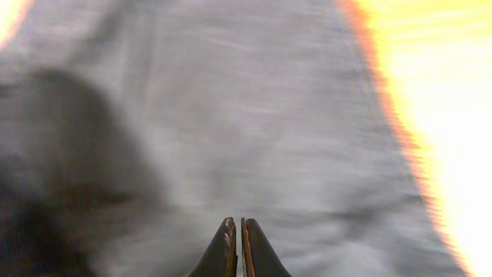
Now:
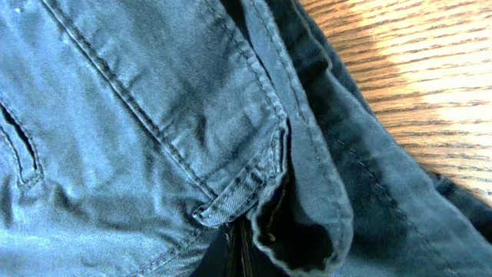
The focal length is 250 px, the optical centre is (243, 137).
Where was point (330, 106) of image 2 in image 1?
moved
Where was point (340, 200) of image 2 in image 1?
out of view
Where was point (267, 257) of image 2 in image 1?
on the gripper
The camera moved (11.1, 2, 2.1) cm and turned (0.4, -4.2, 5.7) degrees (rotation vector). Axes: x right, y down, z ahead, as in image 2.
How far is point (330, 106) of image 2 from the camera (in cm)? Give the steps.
Match in image 1: it moved, so can't triangulate
Depth ≈ 7.2 cm
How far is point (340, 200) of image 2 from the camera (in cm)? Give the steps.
Match in image 1: out of view, so can't triangulate
Depth ≈ 7.2 cm
